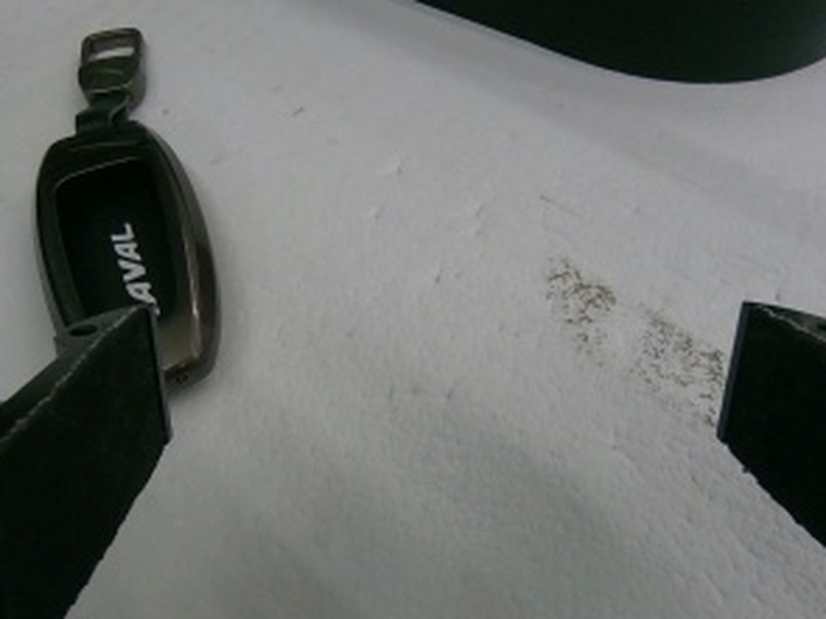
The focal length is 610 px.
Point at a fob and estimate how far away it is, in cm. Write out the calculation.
Pixel: (119, 222)
Endpoints: (37, 226), (194, 200)
Apparent span = sqrt((194 - 37)**2 + (226 - 200)**2) = 159 px
Real span ~ 3.9 cm
Distance from the camera = focal length * real span / apparent span = 610 * 3.9 / 159 = 15.0 cm
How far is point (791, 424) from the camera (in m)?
0.080
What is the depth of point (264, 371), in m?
0.145
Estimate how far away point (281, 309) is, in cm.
15.5
